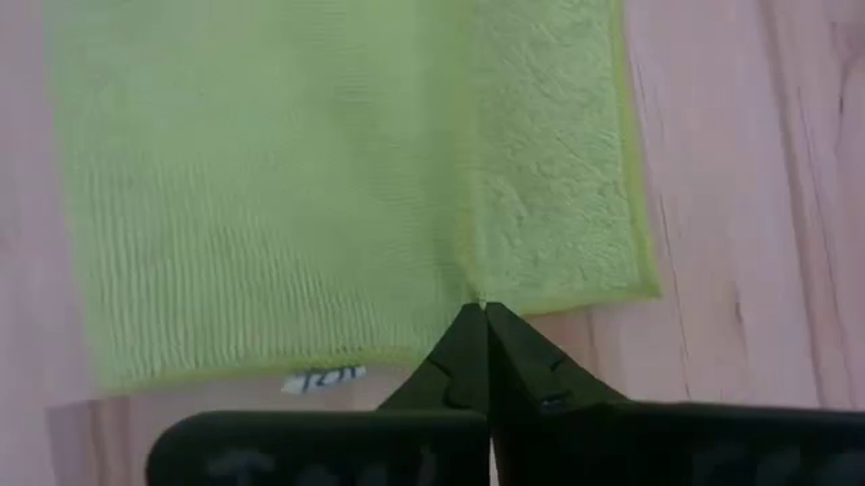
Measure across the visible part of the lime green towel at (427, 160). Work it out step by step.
True span ≈ 17.3 cm
Endpoints: (66, 196), (637, 140)
Apparent span = sqrt((637 - 66)^2 + (196 - 140)^2) = 574 px
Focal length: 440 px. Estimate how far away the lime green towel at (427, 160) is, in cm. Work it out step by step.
Depth = focal length * true span / apparent span = 440 * 17.3 / 574 = 13.3 cm
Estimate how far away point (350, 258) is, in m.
0.130
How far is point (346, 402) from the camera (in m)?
0.130
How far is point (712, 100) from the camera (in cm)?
14.7
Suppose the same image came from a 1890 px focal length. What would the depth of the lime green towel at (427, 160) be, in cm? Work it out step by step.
Depth = focal length * true span / apparent span = 1890 * 17.3 / 574 = 57.0 cm
